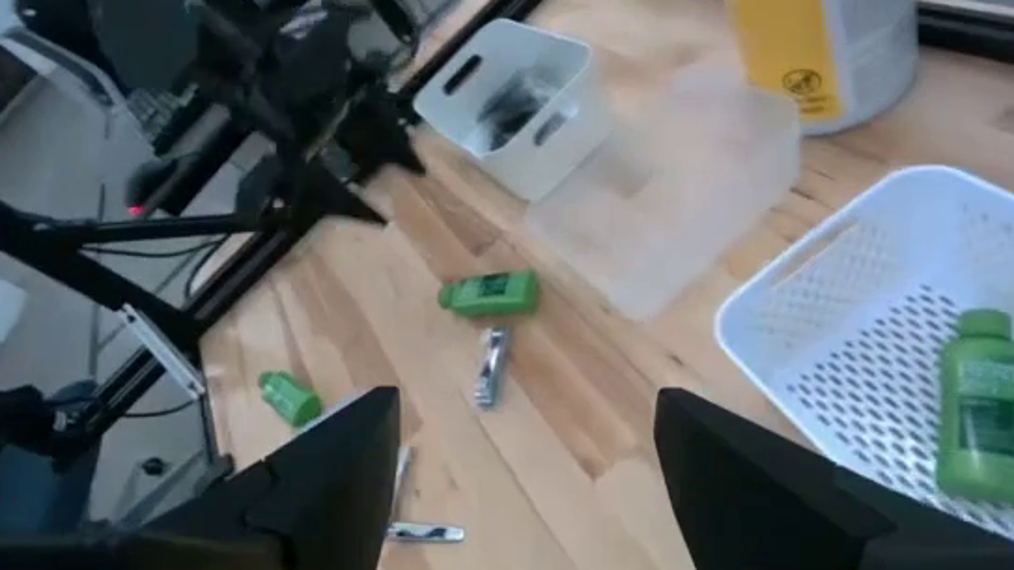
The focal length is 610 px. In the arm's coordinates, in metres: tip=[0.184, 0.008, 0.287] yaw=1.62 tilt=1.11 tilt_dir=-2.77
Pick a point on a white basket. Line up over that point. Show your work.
White basket: pixel (942, 247)
Where the gripper would land: below the picture
Offset right in the picture ≈ 0.136 m
Offset up in the picture ≈ 0.188 m
Picture right, in the arm's axes = (cos(yaw), sin(yaw)) = (cos(1.62), sin(1.62)) = (-0.049, 0.999)
Picture up, in the arm's axes = (-sin(yaw), cos(yaw)) = (-0.999, -0.049)
Move = offset right * picture right + offset up * picture up = 0.136 * (-0.049, 0.999) + 0.188 * (-0.999, -0.049) = (-0.194, 0.127) m
Goal = tip + move = (0.184, 0.008) + (-0.194, 0.127) = (-0.010, 0.135) m
Length of the move = sqrt((-0.194)^2 + 0.127^2) = 0.232 m
Lined up before moving (within 0.02 m)? 0.232 >= 0.02, so no
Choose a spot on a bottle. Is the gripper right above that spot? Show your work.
Bottle: pixel (986, 471)
Where the gripper would land: below the picture
Offset right in the picture ≈ 0.103 m
Offset up in the picture ≈ 0.061 m
Picture right, in the arm's axes = (cos(yaw), sin(yaw)) = (cos(1.62), sin(1.62)) = (-0.049, 0.999)
Picture up, in the arm's axes = (-sin(yaw), cos(yaw)) = (-0.999, -0.049)
Move = offset right * picture right + offset up * picture up = 0.103 * (-0.049, 0.999) + 0.061 * (-0.999, -0.049) = (-0.066, 0.100) m
Goal = tip + move = (0.184, 0.008) + (-0.066, 0.100) = (0.118, 0.108) m
Length of the move = sqrt((-0.066)^2 + 0.100^2) = 0.120 m
Lined up (within 0.02 m)? 0.120 >= 0.02, so no
